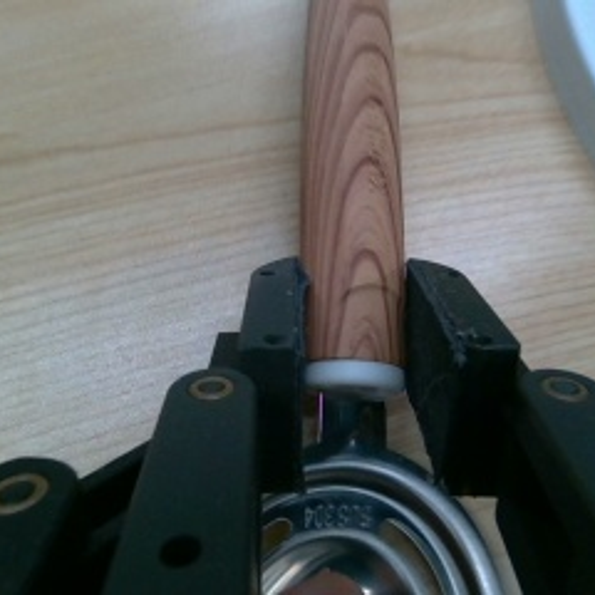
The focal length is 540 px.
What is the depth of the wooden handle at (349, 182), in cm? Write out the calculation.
Physical span ≈ 1.8 cm
Opposite edges: (303, 182), (400, 182)
Span in pixels = 400 − 303 = 97 px
Distance from the camera = focal length × physical span ÷ span in pixels = 540 × 1.8 ÷ 97 = 10.0 cm
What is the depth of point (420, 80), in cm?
13.6
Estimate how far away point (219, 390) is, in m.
0.071
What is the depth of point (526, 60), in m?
0.140
